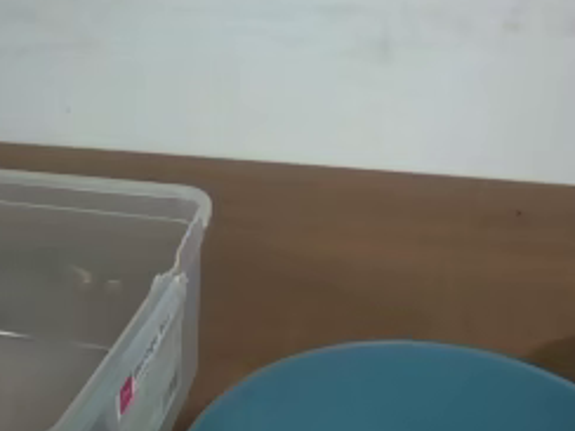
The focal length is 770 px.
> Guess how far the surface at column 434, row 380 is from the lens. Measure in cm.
Looks like 31.1cm.
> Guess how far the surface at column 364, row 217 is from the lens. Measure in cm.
Looks like 56.3cm.
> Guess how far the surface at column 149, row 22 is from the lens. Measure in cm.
Looks like 61.3cm.
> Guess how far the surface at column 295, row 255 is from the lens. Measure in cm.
Looks like 51.2cm.
